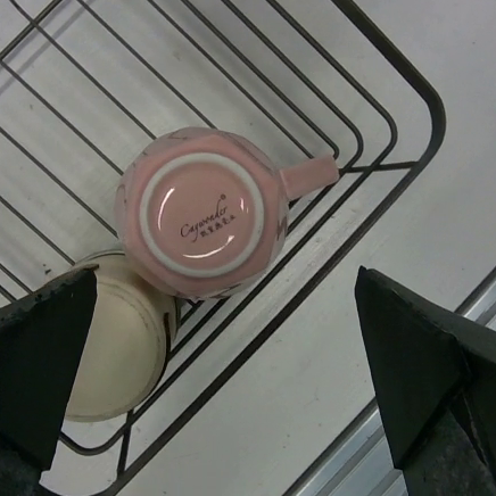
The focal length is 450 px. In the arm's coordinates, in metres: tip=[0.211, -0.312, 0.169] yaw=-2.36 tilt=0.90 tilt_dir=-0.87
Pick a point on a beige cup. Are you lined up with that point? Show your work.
Beige cup: pixel (108, 342)
Going straight down, the gripper lands at: (218, 292)
Gap right in the picture: about -0.046 m
Gap up in the picture: about -0.024 m
Picture right, in the arm's axes = (cos(yaw), sin(yaw)) = (cos(-2.36), sin(-2.36)) = (-0.710, -0.704)
Picture up, in the arm's axes = (-sin(yaw), cos(yaw)) = (0.704, -0.710)
Move = gap right * picture right + gap up * picture up = -0.046 * (-0.710, -0.704) + (-0.024) * (0.704, -0.710) = (0.016, 0.049) m
Target = tip + move = (0.211, -0.312) + (0.016, 0.049) = (0.227, -0.263) m
Distance to move = sqrt(0.016^2 + 0.049^2) = 0.052 m
Lined up (within 0.02 m)? 0.052 >= 0.02, so no
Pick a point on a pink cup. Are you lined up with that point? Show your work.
Pink cup: pixel (205, 218)
Going straight down, the gripper lands at: (218, 292)
Gap right in the picture: about -0.006 m
Gap up in the picture: about 0.028 m
Picture right, in the arm's axes = (cos(yaw), sin(yaw)) = (cos(-2.36), sin(-2.36)) = (-0.710, -0.704)
Picture up, in the arm's axes = (-sin(yaw), cos(yaw)) = (0.704, -0.710)
Move = gap right * picture right + gap up * picture up = -0.006 * (-0.710, -0.704) + 0.028 * (0.704, -0.710) = (0.024, -0.016) m
Target = tip + move = (0.211, -0.312) + (0.024, -0.016) = (0.235, -0.328) m
Distance to move = sqrt(0.024^2 + (-0.016)^2) = 0.029 m
Lined up (within 0.02 m)? 0.029 >= 0.02, so no
